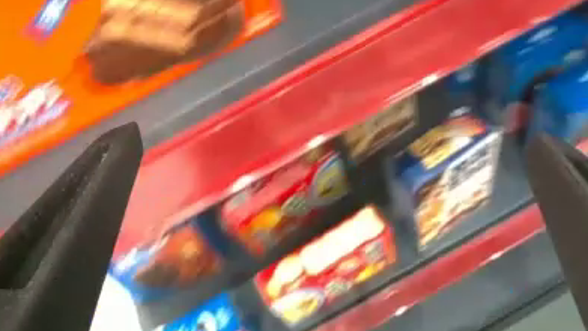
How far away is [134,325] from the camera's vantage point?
625 millimetres

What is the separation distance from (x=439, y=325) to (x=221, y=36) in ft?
2.873

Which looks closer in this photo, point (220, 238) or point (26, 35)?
point (26, 35)

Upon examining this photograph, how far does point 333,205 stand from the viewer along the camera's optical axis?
647 mm

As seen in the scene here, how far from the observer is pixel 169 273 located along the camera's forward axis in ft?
2.041

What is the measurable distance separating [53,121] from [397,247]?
44.6cm

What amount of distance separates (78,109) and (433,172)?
0.335 m

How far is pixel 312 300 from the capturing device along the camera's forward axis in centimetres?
55.2

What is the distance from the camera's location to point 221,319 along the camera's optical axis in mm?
515

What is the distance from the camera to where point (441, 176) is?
0.482m

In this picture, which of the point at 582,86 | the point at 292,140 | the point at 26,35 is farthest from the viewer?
the point at 582,86

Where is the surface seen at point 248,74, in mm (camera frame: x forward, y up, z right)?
(237, 43, -21)

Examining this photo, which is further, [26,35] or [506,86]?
[506,86]

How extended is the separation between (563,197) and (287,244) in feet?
1.799

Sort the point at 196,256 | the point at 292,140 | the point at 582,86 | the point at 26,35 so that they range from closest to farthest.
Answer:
the point at 26,35, the point at 292,140, the point at 582,86, the point at 196,256

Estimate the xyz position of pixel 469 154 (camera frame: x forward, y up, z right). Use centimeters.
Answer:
(48.0, 1.1, 17.2)

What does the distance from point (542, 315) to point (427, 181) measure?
0.686m

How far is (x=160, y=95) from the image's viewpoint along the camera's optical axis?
244 millimetres

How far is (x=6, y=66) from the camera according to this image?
20.5 centimetres

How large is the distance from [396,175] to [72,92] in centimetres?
33.2

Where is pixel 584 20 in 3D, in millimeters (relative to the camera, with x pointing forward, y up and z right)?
(546, 161, 322)

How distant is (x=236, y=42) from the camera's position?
0.805 ft
